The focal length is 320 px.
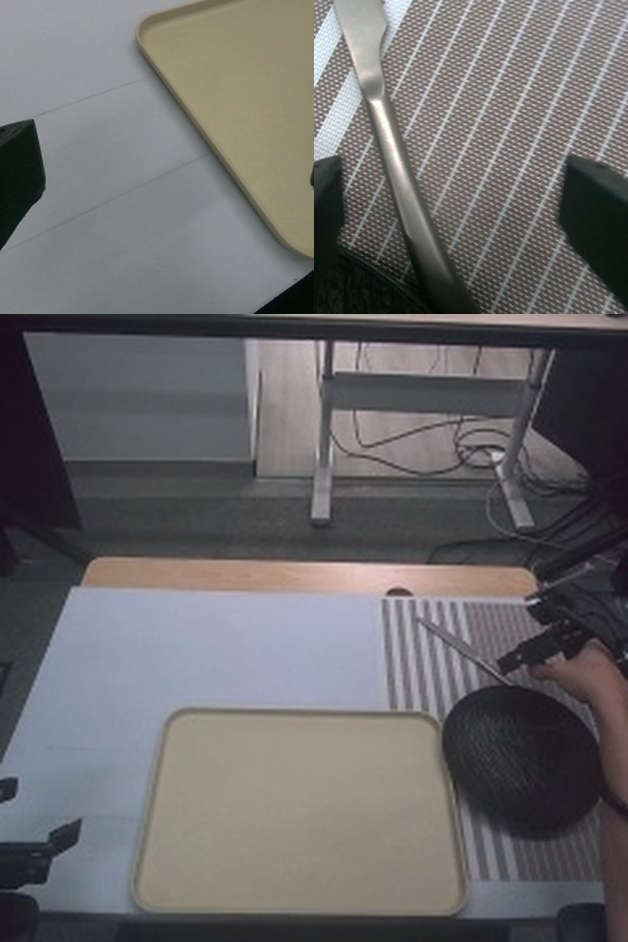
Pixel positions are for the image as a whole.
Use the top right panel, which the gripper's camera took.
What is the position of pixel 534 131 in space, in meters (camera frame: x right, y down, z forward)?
(0.026, -0.011, 0.140)

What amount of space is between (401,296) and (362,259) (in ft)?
0.06

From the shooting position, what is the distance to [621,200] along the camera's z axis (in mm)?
75

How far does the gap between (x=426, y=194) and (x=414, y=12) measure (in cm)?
8.1

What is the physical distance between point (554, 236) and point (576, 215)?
49mm

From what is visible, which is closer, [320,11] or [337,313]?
[337,313]

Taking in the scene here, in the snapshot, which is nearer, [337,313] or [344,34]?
[337,313]

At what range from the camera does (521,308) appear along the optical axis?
13.3 cm

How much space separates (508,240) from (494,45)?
0.271ft

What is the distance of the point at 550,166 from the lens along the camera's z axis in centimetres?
13.8

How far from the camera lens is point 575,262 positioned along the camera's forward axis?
0.447 feet

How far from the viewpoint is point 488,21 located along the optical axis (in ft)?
0.47

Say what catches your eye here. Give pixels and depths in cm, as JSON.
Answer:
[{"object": "placemat", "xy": [554, 75], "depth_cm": 14.3}, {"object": "black bowl", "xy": [353, 298], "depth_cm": 11.0}]

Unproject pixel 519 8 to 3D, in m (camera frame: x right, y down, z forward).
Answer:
(0.021, -0.065, 0.145)

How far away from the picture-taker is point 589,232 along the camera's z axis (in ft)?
0.28

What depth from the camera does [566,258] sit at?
0.447ft

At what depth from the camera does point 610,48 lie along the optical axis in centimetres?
14.5
